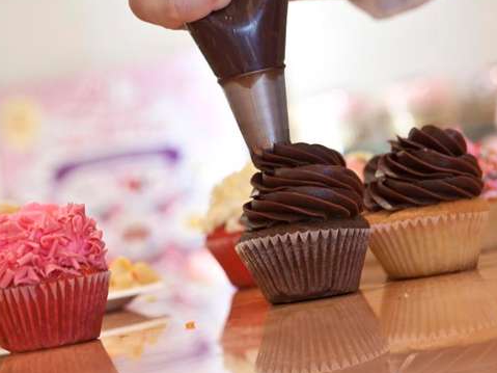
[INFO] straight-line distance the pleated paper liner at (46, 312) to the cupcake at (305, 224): 14.1 cm.
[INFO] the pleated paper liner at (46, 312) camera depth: 85.2 cm.
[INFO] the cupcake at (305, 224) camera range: 84.0 cm.
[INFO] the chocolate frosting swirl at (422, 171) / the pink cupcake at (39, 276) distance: 21.2 cm.
